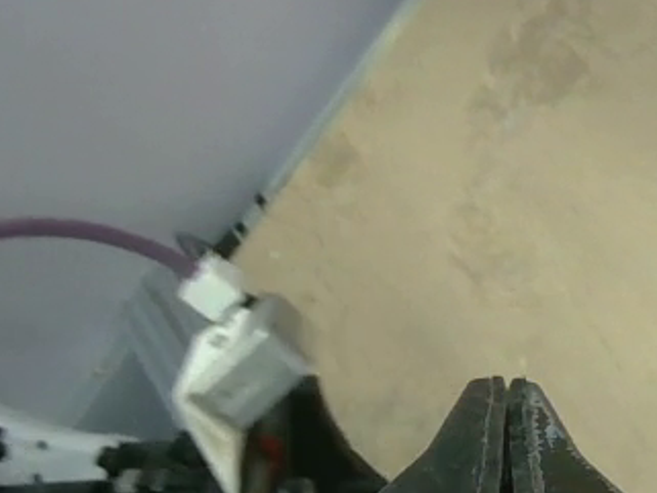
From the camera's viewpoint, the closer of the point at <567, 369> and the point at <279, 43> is the point at <567, 369>.
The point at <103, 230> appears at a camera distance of 76.2 cm.
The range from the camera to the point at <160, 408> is 76.3 cm.
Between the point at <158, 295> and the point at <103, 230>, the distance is 7.6 cm.
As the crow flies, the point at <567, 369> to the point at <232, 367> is 25.4 cm.
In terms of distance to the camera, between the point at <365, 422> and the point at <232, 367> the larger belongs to the point at <365, 422>.
